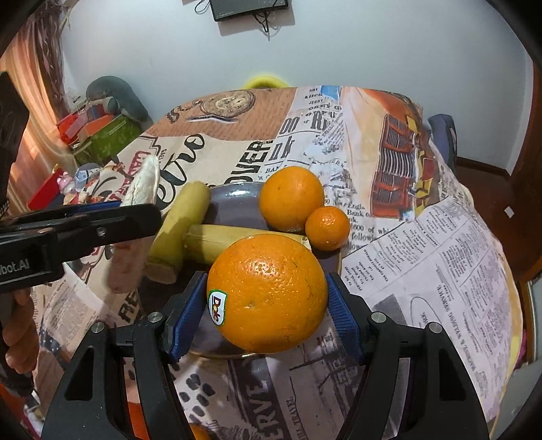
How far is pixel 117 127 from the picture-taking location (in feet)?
3.564

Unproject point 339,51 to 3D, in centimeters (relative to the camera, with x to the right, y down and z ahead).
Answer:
(39.8, -91.6, 77.7)

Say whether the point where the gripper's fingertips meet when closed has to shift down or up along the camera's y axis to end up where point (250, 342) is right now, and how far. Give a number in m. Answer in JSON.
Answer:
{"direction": "down", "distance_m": 0.019}

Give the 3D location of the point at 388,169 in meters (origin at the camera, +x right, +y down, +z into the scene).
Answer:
(0.164, -0.073, 0.237)

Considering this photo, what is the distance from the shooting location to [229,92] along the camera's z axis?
1.529ft

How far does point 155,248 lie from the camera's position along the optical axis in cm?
16.5

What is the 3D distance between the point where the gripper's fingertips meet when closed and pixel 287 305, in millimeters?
44

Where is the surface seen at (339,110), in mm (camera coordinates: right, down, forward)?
(138, -211, 330)

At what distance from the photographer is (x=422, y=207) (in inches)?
7.44

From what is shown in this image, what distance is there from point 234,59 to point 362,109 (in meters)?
1.009

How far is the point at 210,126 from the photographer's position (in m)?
0.385

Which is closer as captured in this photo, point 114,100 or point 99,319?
point 99,319

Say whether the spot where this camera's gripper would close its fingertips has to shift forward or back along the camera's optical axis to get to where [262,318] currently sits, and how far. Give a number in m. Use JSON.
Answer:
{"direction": "back", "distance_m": 0.044}

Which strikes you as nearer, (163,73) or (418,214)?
(418,214)

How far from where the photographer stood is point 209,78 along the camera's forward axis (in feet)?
3.348

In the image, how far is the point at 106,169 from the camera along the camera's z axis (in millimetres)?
320

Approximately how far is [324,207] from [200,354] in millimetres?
148

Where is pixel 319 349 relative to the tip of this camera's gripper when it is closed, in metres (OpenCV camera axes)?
(0.040, 0.057, 0.003)

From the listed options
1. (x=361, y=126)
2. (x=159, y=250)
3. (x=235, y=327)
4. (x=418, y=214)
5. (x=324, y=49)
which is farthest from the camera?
(x=324, y=49)

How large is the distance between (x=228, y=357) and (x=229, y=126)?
0.398 metres

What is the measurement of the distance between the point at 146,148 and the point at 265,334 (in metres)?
0.448

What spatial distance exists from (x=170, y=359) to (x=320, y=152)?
295 mm

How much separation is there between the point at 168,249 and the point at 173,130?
0.352 metres

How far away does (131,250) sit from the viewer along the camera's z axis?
106 millimetres

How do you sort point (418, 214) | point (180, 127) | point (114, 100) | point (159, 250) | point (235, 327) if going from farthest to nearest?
point (114, 100) > point (180, 127) > point (418, 214) > point (159, 250) > point (235, 327)

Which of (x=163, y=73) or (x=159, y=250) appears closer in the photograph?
(x=159, y=250)

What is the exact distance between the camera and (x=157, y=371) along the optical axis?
0.046 meters
